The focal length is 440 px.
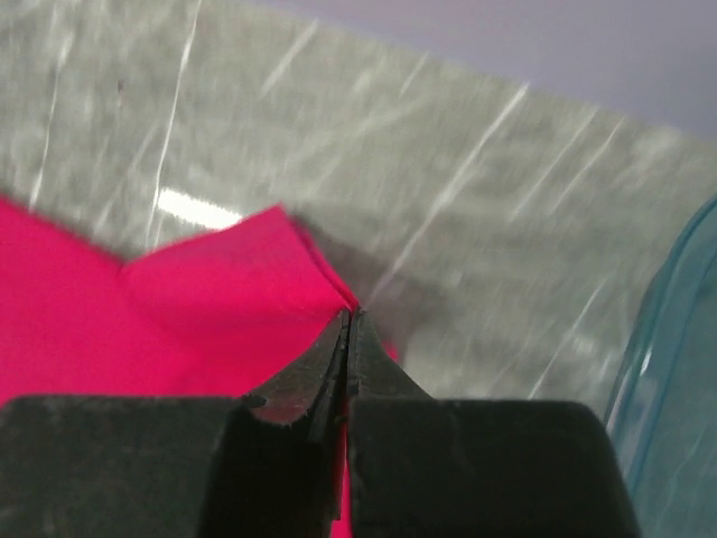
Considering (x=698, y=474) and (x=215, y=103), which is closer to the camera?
(x=698, y=474)

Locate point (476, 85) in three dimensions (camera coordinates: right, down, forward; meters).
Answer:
(0.072, -0.119, 0.288)

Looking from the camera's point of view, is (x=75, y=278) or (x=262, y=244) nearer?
(x=262, y=244)

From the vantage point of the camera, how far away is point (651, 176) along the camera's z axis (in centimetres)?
27.0

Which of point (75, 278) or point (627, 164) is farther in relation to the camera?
point (75, 278)

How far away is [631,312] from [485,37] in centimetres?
19.8

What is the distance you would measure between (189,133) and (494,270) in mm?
233

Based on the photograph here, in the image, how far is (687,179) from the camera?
0.27m

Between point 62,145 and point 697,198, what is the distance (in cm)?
43.9

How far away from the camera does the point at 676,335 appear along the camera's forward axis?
0.697 ft

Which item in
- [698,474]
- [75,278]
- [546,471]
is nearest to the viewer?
[546,471]

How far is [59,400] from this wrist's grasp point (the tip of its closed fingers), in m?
0.12

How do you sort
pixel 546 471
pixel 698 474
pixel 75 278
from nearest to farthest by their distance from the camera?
1. pixel 546 471
2. pixel 698 474
3. pixel 75 278

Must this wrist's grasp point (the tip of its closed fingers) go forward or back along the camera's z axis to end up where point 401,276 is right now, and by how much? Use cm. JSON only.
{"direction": "forward", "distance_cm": 13.9}

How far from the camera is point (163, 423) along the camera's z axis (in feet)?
0.11

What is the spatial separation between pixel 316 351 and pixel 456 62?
25.2cm

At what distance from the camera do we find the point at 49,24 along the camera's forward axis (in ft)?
1.10

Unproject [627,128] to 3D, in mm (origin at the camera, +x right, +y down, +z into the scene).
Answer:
(163, -87, 273)

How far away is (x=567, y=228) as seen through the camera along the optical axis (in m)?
0.28

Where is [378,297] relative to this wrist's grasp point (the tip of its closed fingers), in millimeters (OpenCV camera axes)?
(12, 2, 141)

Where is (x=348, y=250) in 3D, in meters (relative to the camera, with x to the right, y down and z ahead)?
(-0.012, -0.011, 0.294)

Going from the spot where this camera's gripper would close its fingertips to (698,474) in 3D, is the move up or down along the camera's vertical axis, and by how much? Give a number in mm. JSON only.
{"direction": "down", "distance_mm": 105}

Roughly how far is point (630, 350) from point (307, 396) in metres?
0.24

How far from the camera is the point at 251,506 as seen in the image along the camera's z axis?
4.0cm

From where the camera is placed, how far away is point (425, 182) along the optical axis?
0.29m

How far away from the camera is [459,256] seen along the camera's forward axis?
0.28m

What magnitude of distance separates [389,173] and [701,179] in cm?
19.2
